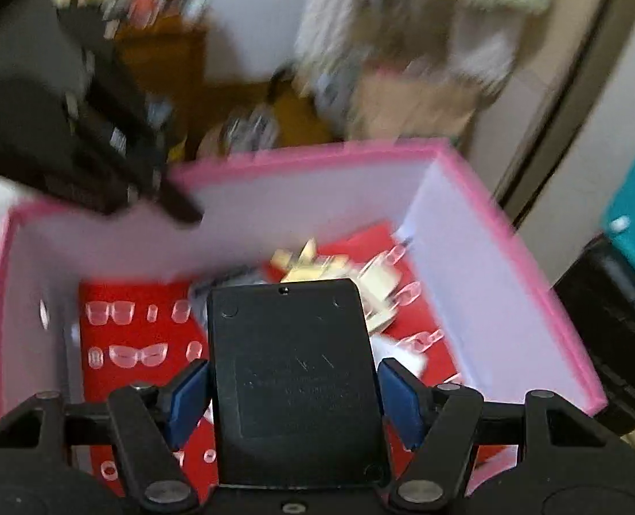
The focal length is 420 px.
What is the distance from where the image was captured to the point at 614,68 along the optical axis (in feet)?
2.423

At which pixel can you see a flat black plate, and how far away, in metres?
(294, 380), 0.123 metres

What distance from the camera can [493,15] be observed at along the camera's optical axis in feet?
2.974

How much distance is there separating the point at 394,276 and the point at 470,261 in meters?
0.064

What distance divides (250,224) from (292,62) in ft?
4.842

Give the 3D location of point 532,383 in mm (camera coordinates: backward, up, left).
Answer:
(-234, -77, -135)

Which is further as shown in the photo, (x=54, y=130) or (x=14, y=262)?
(x=14, y=262)

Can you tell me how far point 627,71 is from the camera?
25.36 inches

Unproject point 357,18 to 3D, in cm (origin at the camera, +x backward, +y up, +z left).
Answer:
(-88.9, 56.2, -10.0)

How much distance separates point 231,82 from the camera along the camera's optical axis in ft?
5.063

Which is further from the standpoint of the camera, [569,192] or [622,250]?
[569,192]

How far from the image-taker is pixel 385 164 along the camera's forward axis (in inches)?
11.41

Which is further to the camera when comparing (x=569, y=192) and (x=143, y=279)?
(x=569, y=192)

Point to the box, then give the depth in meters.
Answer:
(518, 276), 0.241 meters

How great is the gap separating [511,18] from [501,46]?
90mm

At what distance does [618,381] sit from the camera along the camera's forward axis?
64.3cm

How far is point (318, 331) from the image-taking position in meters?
0.132

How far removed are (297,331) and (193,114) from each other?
117.8cm

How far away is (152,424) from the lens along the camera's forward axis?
0.241 ft
